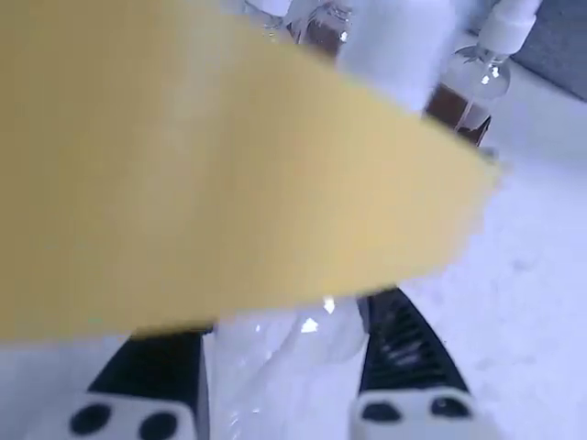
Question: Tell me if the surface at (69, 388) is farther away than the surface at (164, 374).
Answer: Yes

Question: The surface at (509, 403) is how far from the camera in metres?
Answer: 0.234 m from the camera.

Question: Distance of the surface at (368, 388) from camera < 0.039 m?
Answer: No

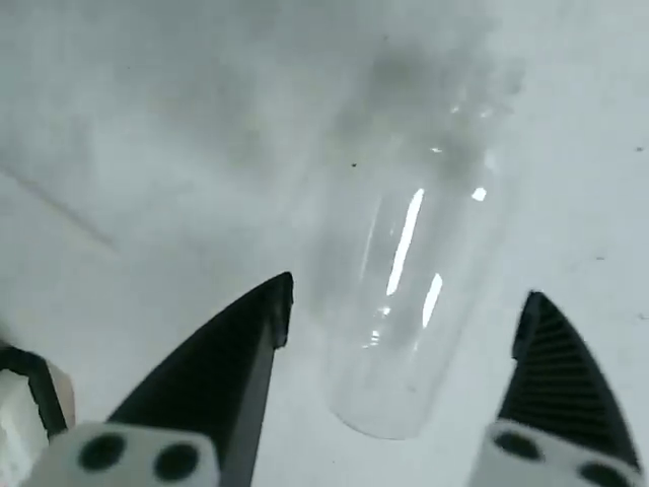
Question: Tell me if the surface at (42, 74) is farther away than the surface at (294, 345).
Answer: No

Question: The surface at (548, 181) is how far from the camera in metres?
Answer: 0.143 m from the camera.

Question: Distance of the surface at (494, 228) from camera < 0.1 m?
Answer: No

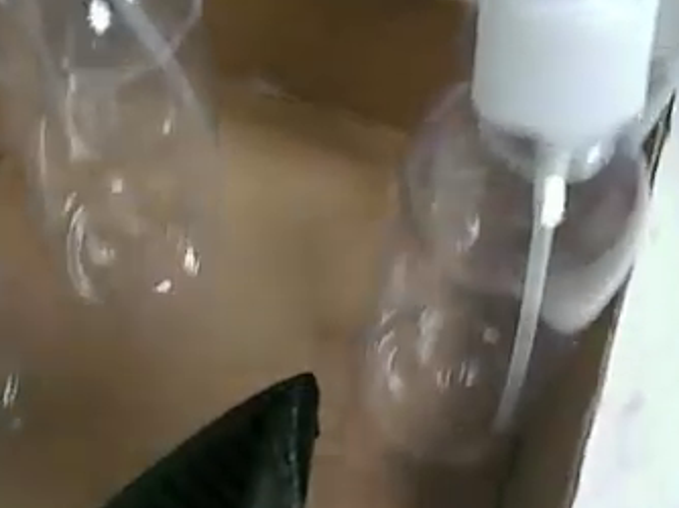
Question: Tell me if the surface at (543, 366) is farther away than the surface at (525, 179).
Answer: Yes

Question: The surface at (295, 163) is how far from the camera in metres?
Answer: 0.253 m from the camera.

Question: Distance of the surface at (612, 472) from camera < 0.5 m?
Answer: Yes

